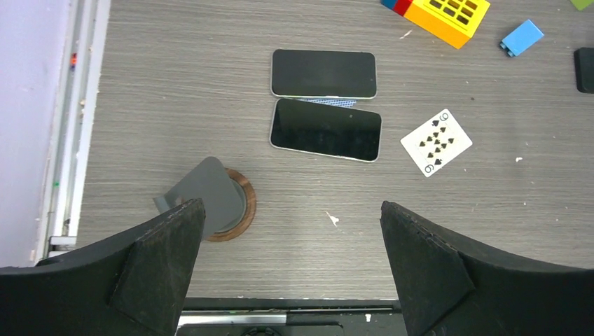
Would a person facing the camera need to reach to their left to get the yellow block located at (450, 17)?
[A] no [B] yes
[B] yes
Would the card located at (438, 141) appear on the right or left if this photo were shown unmirrored?
[A] left [B] right
[B] right
Trimming the picture strip by strip from its bottom, does the card located at (438, 141) survive longer than the yellow block located at (450, 17)?
[A] no [B] yes
[A] no
If the picture stays fixed, which way must the frame move to put the card located at (438, 141) in the centre, left or right?
[A] left [B] right
[B] right
